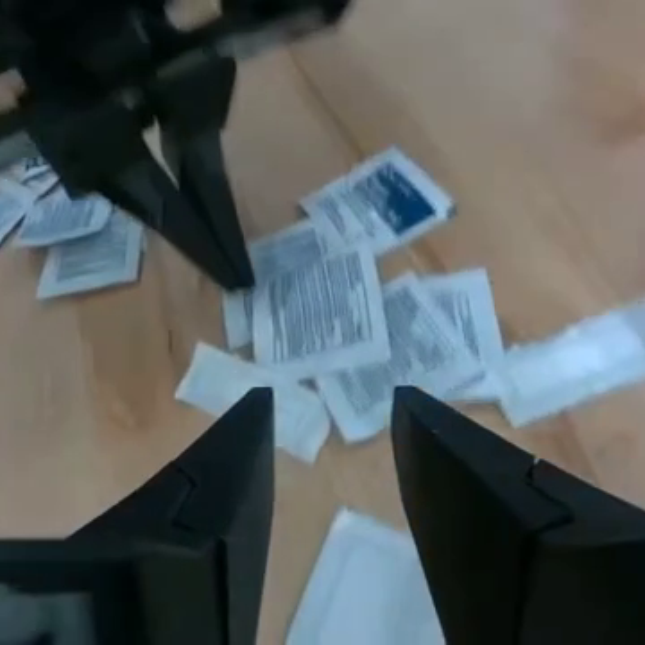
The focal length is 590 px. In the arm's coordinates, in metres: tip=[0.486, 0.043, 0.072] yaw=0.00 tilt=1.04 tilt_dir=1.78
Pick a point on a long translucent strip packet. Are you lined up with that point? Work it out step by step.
Long translucent strip packet: pixel (601, 355)
Spot straight below the gripper: (416, 538)
Gap right in the picture ≈ 0.063 m
Gap up in the picture ≈ 0.050 m
Picture right, in the arm's axes = (cos(yaw), sin(yaw)) = (cos(0.00), sin(0.00)) = (1.000, 0.000)
Picture up, in the arm's axes = (-sin(yaw), cos(yaw)) = (0.000, 1.000)
Move = gap right × picture right + gap up × picture up = 0.063 × (1.000, 0.000) + 0.050 × (0.000, 1.000) = (0.063, 0.050) m
Target = tip + move = (0.486, 0.043) + (0.063, 0.050) = (0.549, 0.093) m
Length of the move = √(0.063² + 0.050²) = 0.080 m
Lined up (within 0.02 m)? 0.080 ≥ 0.02, so no
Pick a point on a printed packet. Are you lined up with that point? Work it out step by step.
Printed packet: pixel (318, 300)
Spot straight below the gripper: (416, 538)
Gap right in the picture ≈ -0.026 m
Gap up in the picture ≈ 0.089 m
Picture right, in the arm's axes = (cos(yaw), sin(yaw)) = (cos(0.00), sin(0.00)) = (1.000, 0.000)
Picture up, in the arm's axes = (-sin(yaw), cos(yaw)) = (0.000, 1.000)
Move = gap right × picture right + gap up × picture up = -0.026 × (1.000, 0.000) + 0.089 × (0.000, 1.000) = (-0.026, 0.089) m
Target = tip + move = (0.486, 0.043) + (-0.026, 0.089) = (0.460, 0.132) m
Length of the move = √((-0.026)² + 0.089²) = 0.093 m
Lined up (within 0.02 m)? 0.093 ≥ 0.02, so no
